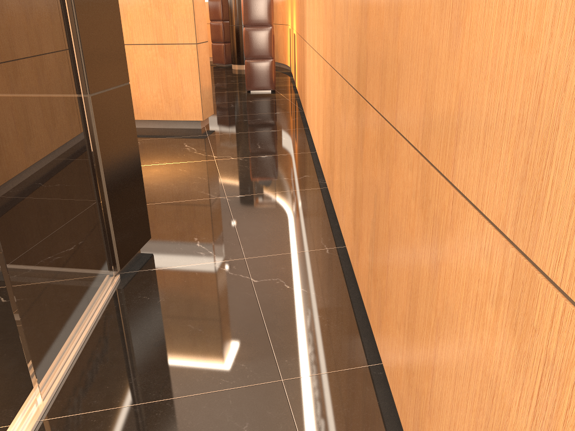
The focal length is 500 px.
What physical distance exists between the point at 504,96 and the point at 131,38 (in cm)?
537

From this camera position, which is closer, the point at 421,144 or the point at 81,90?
the point at 421,144

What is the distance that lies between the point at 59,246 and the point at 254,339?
0.85m

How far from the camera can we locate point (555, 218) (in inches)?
25.0

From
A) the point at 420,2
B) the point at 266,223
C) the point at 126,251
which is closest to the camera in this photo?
the point at 420,2

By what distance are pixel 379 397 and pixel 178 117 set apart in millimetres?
4586

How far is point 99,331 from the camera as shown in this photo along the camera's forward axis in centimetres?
214

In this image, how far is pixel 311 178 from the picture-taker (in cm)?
401

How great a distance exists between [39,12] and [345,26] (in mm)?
1344

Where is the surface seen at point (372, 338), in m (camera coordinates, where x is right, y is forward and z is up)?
(0.35, 2.06, -0.51)

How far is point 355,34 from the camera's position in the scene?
2119 mm

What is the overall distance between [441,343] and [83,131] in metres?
1.76

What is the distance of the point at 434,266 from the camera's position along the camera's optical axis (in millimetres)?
1138

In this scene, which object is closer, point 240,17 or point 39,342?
point 39,342

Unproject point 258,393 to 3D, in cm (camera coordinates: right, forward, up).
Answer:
(-10, 178, -64)

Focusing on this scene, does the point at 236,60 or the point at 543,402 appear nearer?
the point at 543,402

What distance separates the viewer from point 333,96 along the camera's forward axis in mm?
2995

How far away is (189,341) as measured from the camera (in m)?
2.07

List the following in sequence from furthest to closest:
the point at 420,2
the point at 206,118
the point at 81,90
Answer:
the point at 206,118
the point at 81,90
the point at 420,2

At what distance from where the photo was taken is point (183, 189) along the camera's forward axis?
3.81 metres

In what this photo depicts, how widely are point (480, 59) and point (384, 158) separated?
2.58ft

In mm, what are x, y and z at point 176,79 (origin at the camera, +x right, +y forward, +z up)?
(-1236, 5520, 1510)

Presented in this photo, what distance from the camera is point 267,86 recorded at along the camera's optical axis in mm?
8072
